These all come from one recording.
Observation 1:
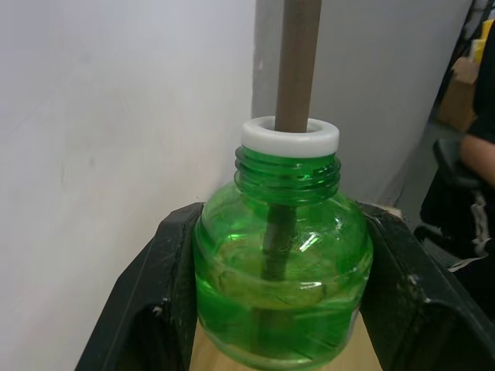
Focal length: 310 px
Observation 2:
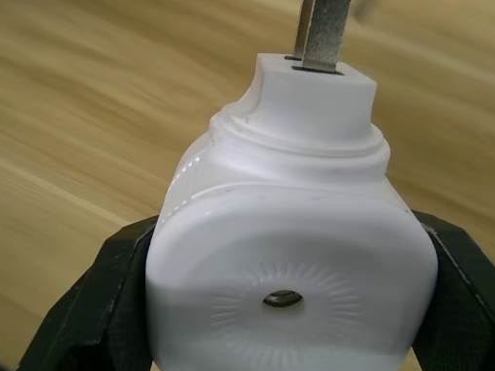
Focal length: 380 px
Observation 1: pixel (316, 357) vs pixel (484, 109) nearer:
pixel (316, 357)
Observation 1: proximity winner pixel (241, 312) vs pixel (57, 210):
pixel (241, 312)
